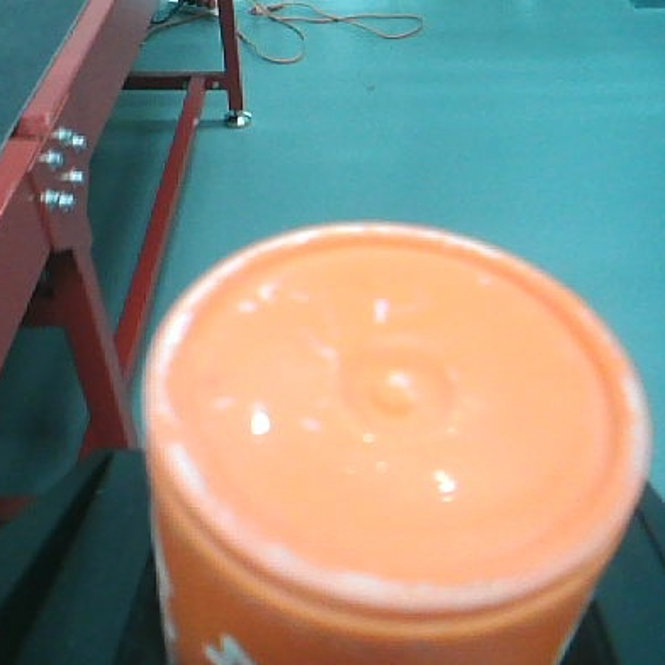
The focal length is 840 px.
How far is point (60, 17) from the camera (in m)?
0.911
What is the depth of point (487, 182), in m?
2.355
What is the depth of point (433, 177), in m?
2.393
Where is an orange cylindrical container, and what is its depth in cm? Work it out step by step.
Position in the image: (399, 426)
Edges: (148, 464), (647, 464)
Span in pixels = 647 - 148 = 499 px
Actual span ~ 4.9 cm
Depth = focal length * actual span / span in pixels = 840 * 4.9 / 499 = 8.2 cm
